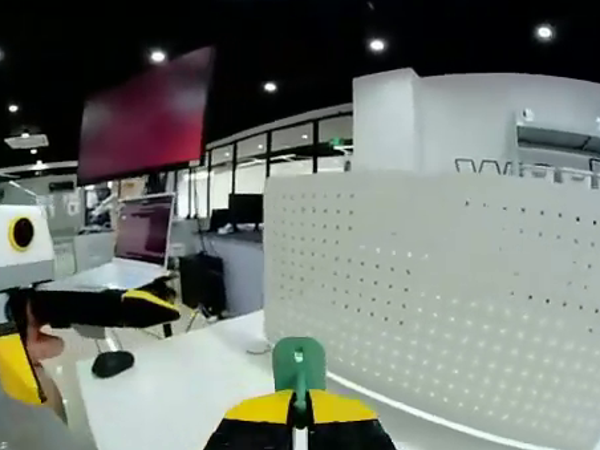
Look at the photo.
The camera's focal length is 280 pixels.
Point (197, 75) lies at roughly 64.1cm from the camera.
Relative to the camera, point (503, 226) sits at a depth of 27.8cm.
Along the camera's viewing axis, point (349, 363) is 44.4cm out.
Out of point (506, 137) and point (185, 210), closest to the camera is point (506, 137).
Point (428, 155) has a depth from the camera of 259.5cm.
Point (493, 418) appears at a camera distance of 26.0cm.
